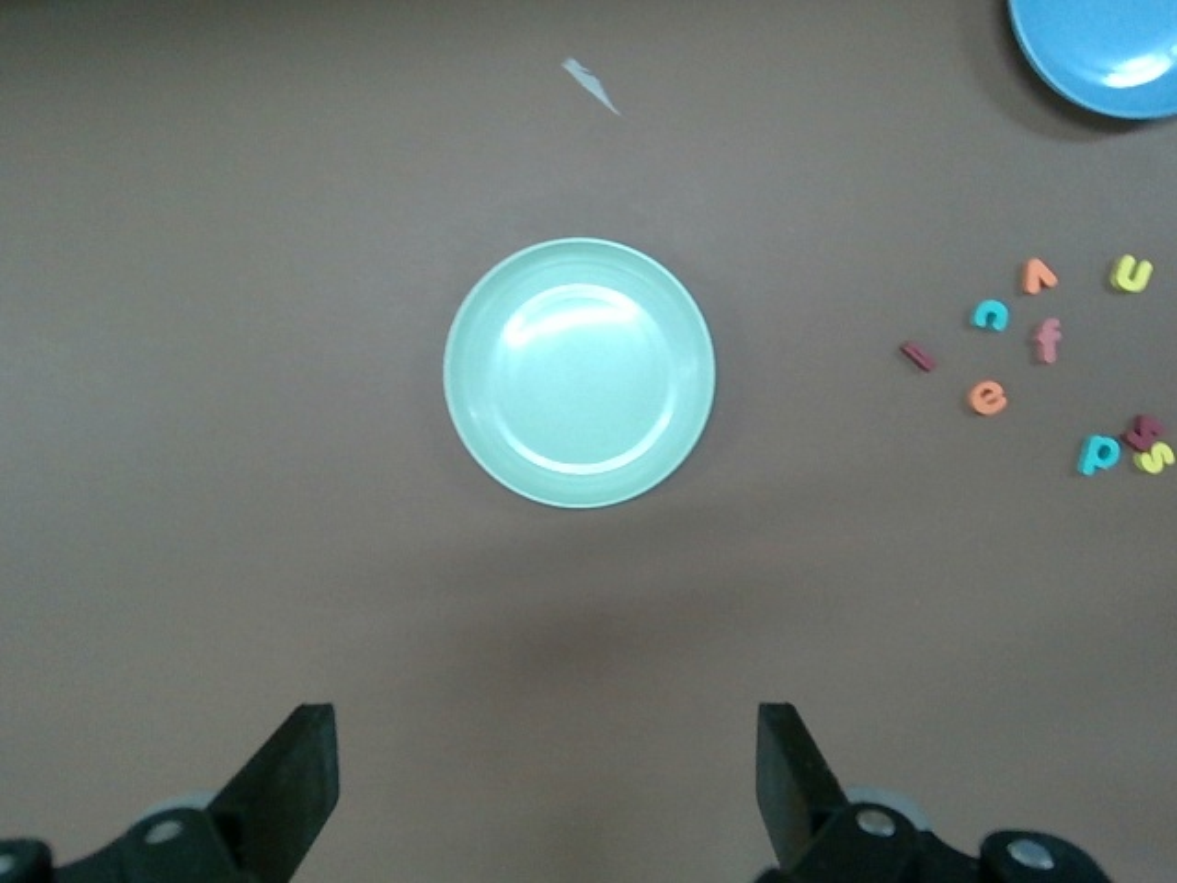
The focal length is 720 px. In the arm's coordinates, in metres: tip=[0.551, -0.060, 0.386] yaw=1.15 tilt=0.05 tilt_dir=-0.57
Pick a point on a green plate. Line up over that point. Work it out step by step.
Green plate: at (578, 348)
Going straight down, the gripper lands at: (584, 463)
Error right in the image ≈ -0.004 m
Error up in the image ≈ 0.088 m
Image right, in the arm's axes = (cos(yaw), sin(yaw)) = (cos(1.15), sin(1.15)) = (0.408, 0.913)
Image up, in the arm's axes = (-sin(yaw), cos(yaw)) = (-0.913, 0.408)
Move = error right × image right + error up × image up = -0.004 × (0.408, 0.913) + 0.088 × (-0.913, 0.408) = (-0.082, 0.032) m
New position = tip + move = (0.551, -0.060) + (-0.082, 0.032) = (0.469, -0.028) m
Length of the move = √((-0.082)² + 0.032²) = 0.088 m
Lined up before the move (within 0.02 m)? 0.088 ≥ 0.02, so no
